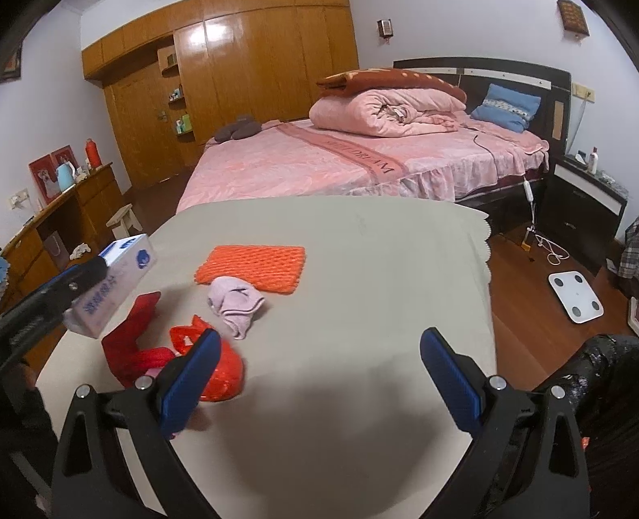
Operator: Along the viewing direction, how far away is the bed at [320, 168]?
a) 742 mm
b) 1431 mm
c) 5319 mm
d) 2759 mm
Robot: a
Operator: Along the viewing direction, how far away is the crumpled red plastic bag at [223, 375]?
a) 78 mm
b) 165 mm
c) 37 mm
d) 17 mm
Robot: b
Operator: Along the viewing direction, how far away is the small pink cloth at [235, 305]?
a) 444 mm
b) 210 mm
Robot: b
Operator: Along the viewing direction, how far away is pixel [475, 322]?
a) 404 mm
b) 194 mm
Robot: b
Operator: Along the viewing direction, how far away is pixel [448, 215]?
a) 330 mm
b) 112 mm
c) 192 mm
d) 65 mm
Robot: a
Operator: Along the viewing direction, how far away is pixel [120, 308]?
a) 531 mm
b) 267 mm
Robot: b
